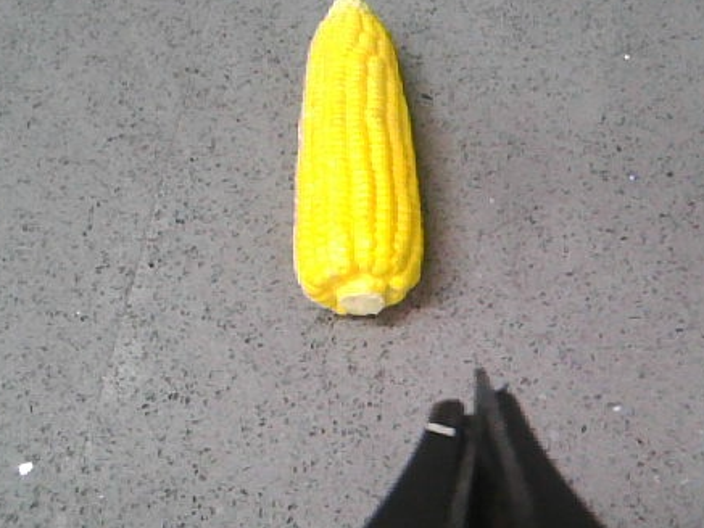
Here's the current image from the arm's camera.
Relative to the gripper, is the corn at (360, 213) on the left? Reply YES or NO. YES
Report the distance the corn at (360, 213) lies ahead of the fingertips along the gripper's heading. 19.1 centimetres.
